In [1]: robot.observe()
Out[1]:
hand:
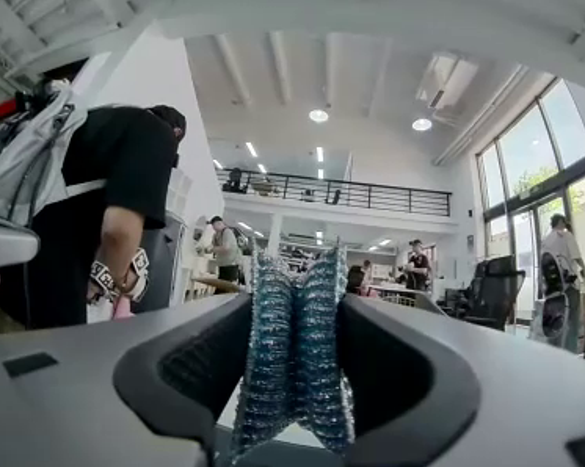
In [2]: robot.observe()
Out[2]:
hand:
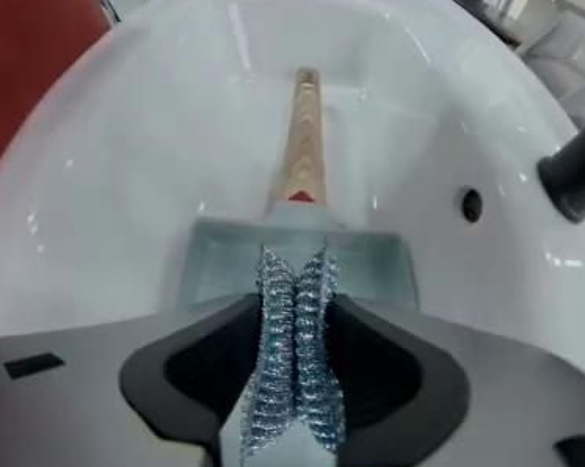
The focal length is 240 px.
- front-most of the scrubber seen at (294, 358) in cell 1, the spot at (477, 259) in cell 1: scrubber seen at (294, 358) in cell 1
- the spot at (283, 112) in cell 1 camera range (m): 5.52
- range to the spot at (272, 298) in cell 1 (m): 0.11
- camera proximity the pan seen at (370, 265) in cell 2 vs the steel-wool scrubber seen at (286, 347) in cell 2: steel-wool scrubber
